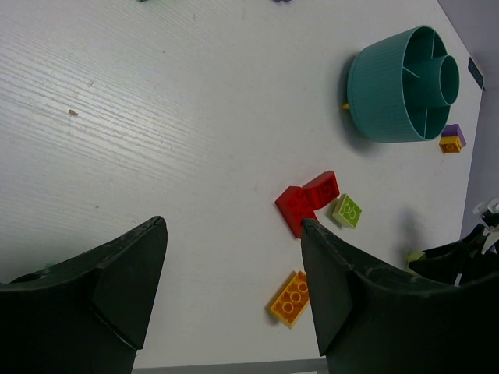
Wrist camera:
During a right-to-left gripper sweep in the camera's view, is the yellow-orange lego at (291,301) reached after or before the gripper's present spot?

Before.

Which way should the camera pan to bring the teal dish at (398,68) to the middle of the frame: left or right?

Right.

Which way should the camera turn, left or right, for the teal dish at (398,68) to leave the frame before whatever is at the centre of the current view does?

Left.

